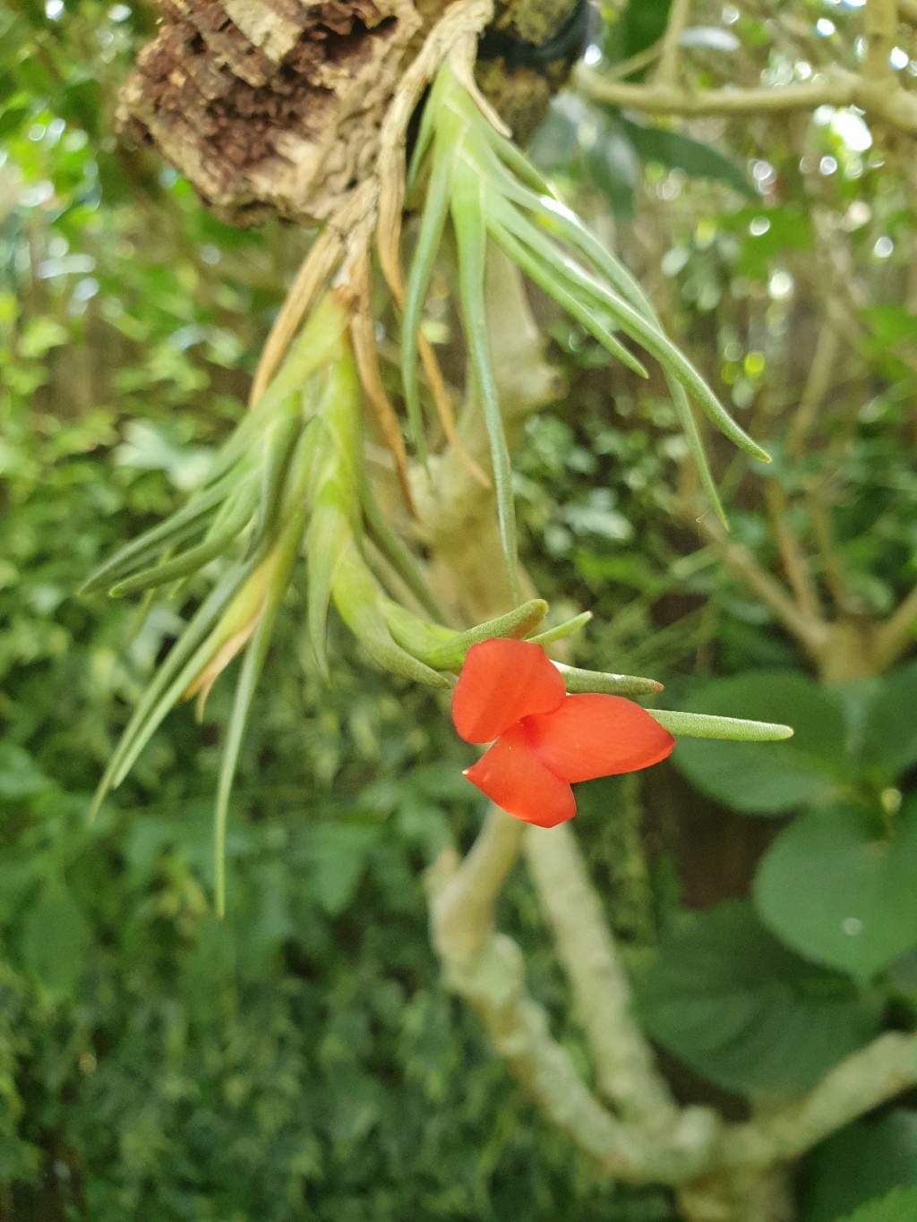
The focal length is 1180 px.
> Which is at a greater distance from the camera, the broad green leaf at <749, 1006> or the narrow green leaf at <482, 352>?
The broad green leaf is more distant.
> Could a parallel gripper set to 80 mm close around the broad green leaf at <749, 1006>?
Yep
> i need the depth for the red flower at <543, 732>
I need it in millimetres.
I'd say 139 mm.
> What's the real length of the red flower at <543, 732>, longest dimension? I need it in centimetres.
I make the red flower at <543, 732> about 2.4 cm.
